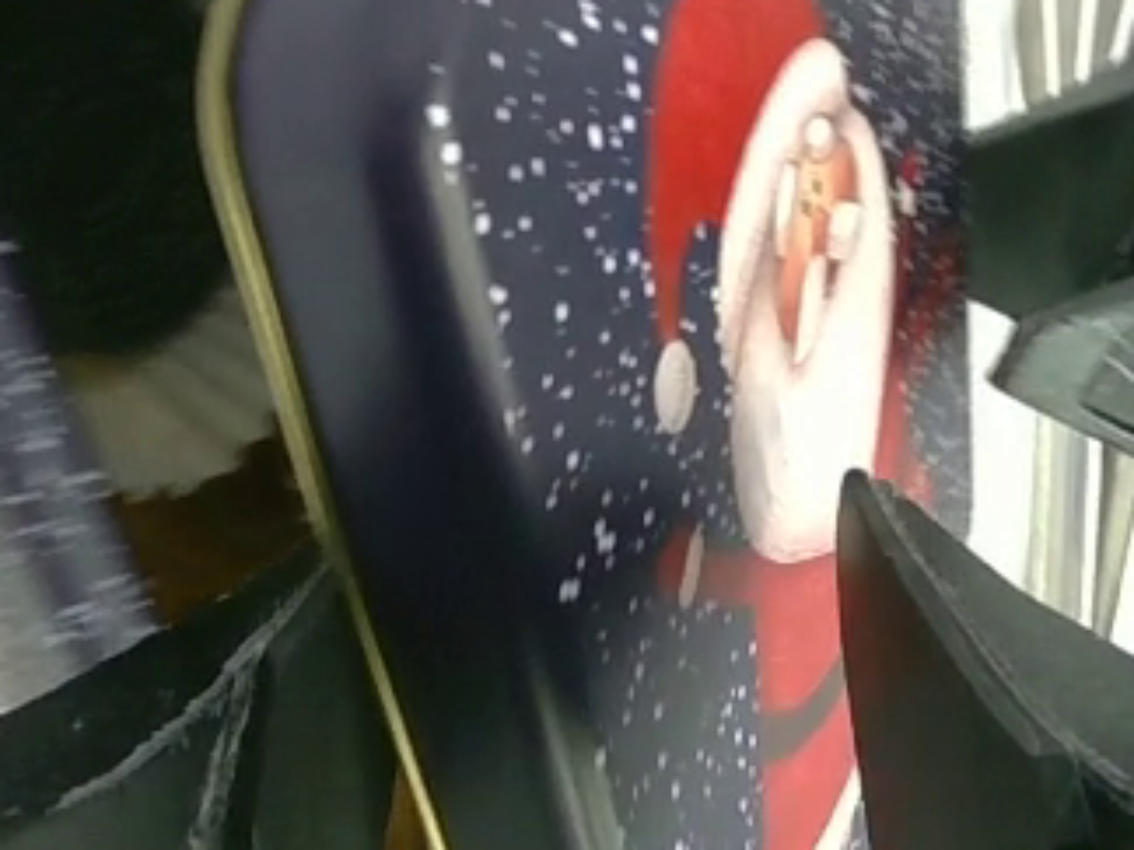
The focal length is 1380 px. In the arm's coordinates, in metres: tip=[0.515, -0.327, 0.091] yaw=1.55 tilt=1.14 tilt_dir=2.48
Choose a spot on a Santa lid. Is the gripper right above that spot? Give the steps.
Santa lid: pixel (750, 68)
Going straight down, the gripper lands at: (620, 516)
Offset right in the image ≈ 0.011 m
Offset up in the image ≈ 0.048 m
Image right, in the arm's axes = (cos(yaw), sin(yaw)) = (cos(1.55), sin(1.55)) = (0.021, 1.000)
Image up, in the arm's axes = (-sin(yaw), cos(yaw)) = (-1.000, 0.021)
Move = offset right * image right + offset up * image up = 0.011 * (0.021, 1.000) + 0.048 * (-1.000, 0.021) = (-0.048, 0.012) m
Target = tip + move = (0.515, -0.327) + (-0.048, 0.012) = (0.467, -0.315) m
Length of the move = sqrt((-0.048)^2 + 0.012^2) = 0.049 m
Lined up (within 0.02 m)? 0.049 >= 0.02, so no
